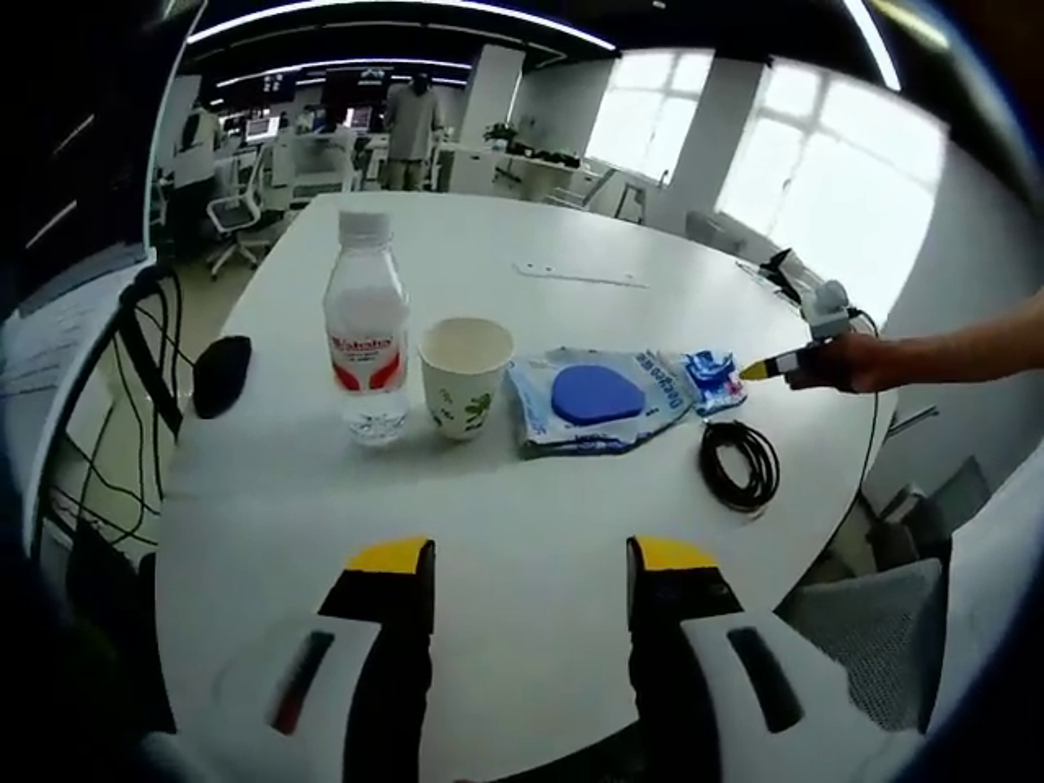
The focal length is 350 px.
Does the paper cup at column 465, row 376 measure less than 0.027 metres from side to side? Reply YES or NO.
NO.

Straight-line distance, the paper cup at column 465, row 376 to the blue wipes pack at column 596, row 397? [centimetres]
16.4 centimetres.

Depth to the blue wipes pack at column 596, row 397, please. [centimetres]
34.4 centimetres.

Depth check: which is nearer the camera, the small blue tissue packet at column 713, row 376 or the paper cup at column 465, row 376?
The paper cup.

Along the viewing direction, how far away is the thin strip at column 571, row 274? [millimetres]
601 millimetres.

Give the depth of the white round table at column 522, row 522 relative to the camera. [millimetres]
240 millimetres.

